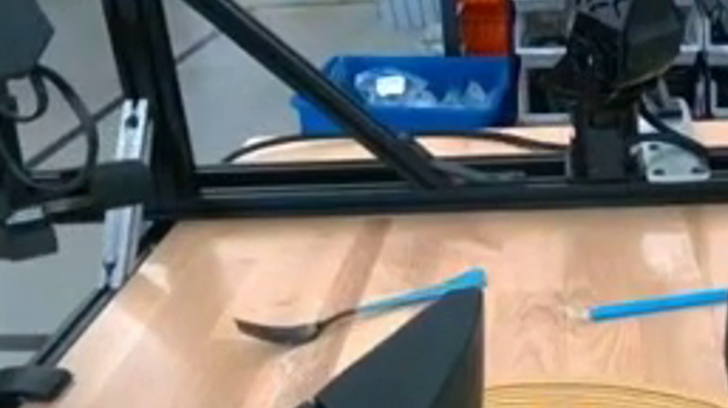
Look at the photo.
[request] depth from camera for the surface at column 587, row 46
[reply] Somewhere near 67.1 centimetres.
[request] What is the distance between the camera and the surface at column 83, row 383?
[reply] 59.9 centimetres from the camera.
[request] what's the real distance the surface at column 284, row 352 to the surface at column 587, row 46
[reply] 31.3 centimetres
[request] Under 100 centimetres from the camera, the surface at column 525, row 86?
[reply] No
